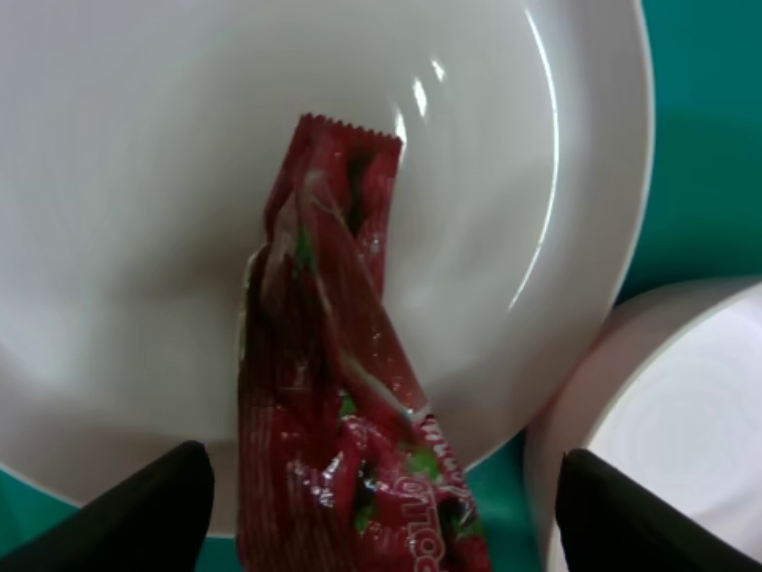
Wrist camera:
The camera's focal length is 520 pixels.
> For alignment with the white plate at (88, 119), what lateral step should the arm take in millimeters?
Left: 73 millimetres.
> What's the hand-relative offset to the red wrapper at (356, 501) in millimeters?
Left: 5 millimetres, then down: 6 millimetres, then back: 2 millimetres.
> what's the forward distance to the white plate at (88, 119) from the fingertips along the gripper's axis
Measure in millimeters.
About 61 millimetres.
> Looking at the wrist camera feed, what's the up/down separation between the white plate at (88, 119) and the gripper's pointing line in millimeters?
Up: 54 millimetres.
